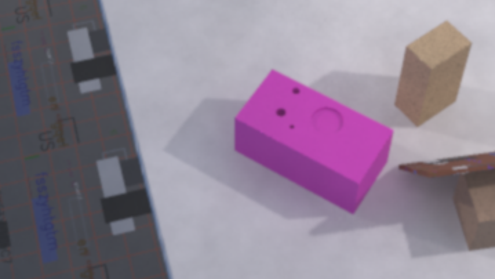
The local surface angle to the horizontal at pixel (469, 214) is 89 deg.
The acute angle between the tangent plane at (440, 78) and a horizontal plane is 90 deg.
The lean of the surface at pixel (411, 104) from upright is 0 deg.
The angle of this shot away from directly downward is 33 deg.
